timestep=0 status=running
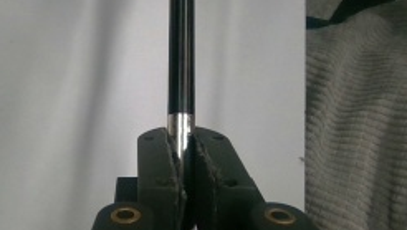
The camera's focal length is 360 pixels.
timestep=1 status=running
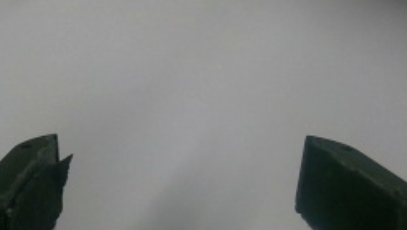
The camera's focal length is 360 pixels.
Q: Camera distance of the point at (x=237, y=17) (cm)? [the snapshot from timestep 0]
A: 20.4
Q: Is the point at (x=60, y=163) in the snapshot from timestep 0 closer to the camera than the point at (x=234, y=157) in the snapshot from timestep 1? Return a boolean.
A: True
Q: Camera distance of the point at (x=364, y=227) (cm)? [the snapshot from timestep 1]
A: 8.1
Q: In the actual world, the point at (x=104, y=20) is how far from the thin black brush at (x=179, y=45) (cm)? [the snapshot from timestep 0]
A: 9.4
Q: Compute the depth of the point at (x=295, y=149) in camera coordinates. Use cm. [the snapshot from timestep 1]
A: 21.3
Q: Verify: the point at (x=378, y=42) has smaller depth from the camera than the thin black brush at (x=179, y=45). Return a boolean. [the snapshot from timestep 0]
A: False
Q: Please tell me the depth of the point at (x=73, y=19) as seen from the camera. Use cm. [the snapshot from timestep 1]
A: 23.4
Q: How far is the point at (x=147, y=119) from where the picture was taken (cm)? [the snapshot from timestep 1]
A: 20.1
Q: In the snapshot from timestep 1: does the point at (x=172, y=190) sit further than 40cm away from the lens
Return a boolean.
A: False
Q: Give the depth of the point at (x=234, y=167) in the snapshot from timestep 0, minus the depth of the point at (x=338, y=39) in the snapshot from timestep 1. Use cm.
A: -19.3
